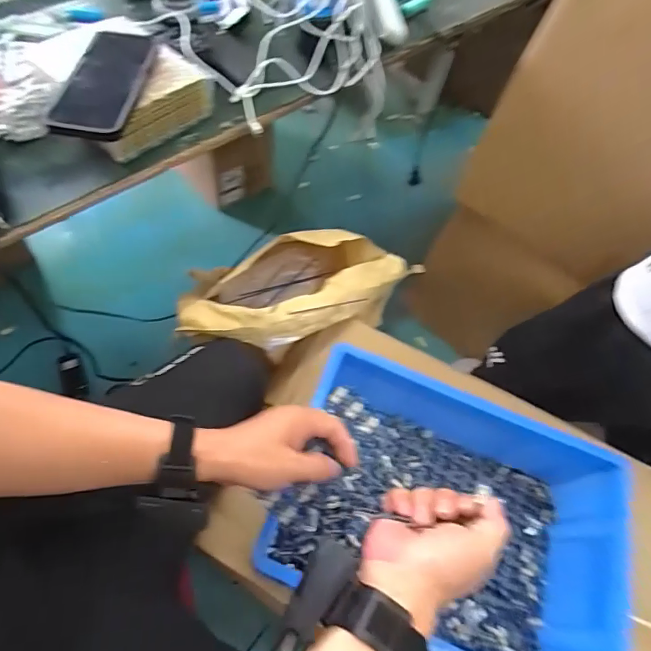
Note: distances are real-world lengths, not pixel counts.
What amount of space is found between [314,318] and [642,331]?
1.395ft

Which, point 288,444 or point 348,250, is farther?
point 348,250

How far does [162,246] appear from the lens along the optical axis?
1292mm

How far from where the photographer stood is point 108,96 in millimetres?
447

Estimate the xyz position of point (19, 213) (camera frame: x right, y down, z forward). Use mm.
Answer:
(-313, -115, 431)

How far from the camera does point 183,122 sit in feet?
1.709

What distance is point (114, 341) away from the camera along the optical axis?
112.3 centimetres

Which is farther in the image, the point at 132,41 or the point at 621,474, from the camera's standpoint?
the point at 621,474

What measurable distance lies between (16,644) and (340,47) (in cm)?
75.5

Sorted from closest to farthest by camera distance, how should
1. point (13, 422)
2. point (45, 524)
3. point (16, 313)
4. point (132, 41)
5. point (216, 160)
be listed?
point (13, 422), point (45, 524), point (132, 41), point (16, 313), point (216, 160)

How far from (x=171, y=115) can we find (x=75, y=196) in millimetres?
144

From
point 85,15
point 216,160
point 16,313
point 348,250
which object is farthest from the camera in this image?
point 216,160

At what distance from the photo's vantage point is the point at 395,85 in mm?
1576

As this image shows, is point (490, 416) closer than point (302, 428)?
No

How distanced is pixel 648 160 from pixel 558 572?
0.815m

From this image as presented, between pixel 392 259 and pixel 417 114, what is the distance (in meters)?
1.115

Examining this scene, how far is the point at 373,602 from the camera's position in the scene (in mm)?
341

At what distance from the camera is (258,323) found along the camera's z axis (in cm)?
66.1

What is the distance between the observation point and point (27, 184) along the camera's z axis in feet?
1.447

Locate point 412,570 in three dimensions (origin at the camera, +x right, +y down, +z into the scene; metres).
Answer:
(0.066, 0.192, 0.364)

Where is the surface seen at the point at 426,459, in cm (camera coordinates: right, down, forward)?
(14.3, 19.4, 67.7)

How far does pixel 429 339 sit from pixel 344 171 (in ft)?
2.082

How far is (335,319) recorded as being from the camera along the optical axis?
2.451 feet
